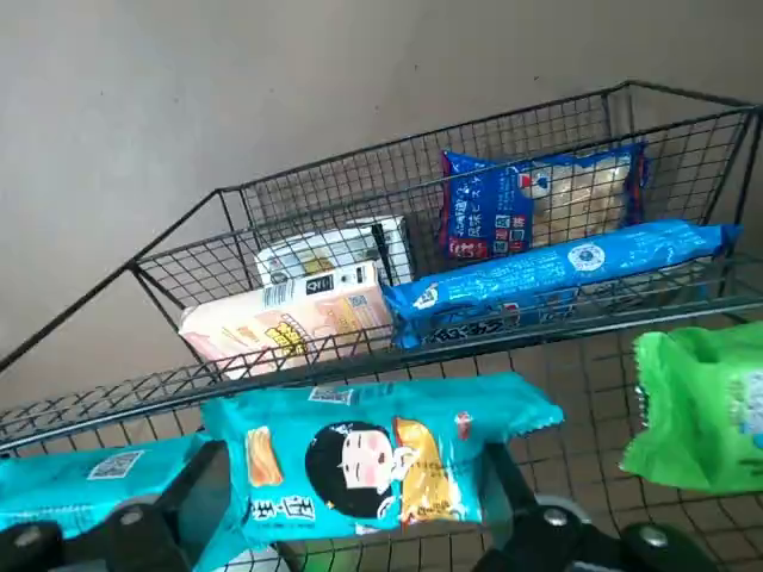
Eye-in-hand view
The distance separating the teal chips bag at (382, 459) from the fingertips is 1.5 centimetres.
